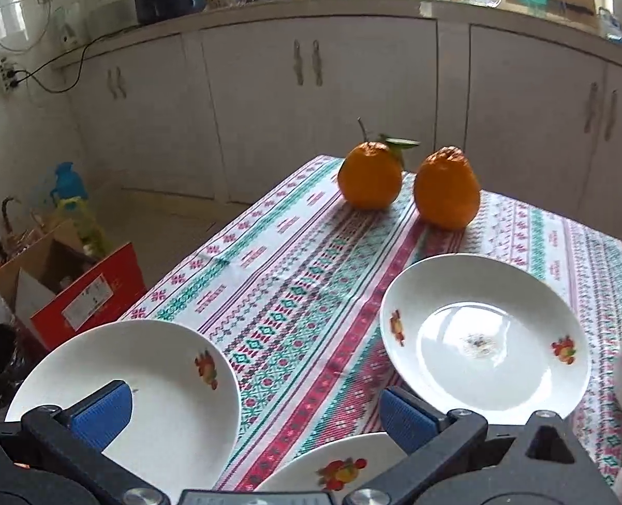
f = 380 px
camera depth of the point at (x=118, y=309): 84.8 cm
farther from lens, the point at (x=67, y=60) or the point at (x=347, y=176): the point at (x=67, y=60)
camera depth of the point at (x=178, y=41): 115.3 cm
shallower of the point at (x=248, y=66) and the point at (x=321, y=423): the point at (x=321, y=423)
the point at (x=366, y=100) depth (from camera): 105.8 cm
the point at (x=67, y=60)–the point at (x=366, y=100) distance: 135.7 cm
the point at (x=178, y=41) to the point at (x=118, y=309) straight line: 94.1 cm
